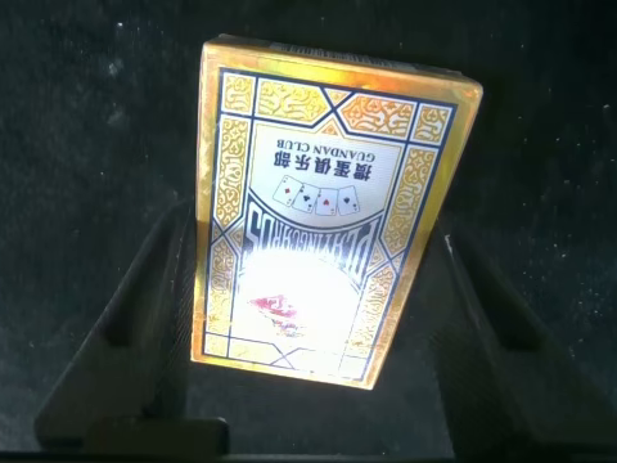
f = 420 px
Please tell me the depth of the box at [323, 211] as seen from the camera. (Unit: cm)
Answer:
About 11.2 centimeters
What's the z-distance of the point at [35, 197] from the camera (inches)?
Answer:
About 4.2 inches
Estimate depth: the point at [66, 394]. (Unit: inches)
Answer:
About 2.8 inches
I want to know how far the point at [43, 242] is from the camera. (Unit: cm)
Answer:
About 11.3 centimeters
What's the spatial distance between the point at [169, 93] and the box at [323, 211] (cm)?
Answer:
About 4.8 centimeters
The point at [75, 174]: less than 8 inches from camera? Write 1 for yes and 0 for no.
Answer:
1
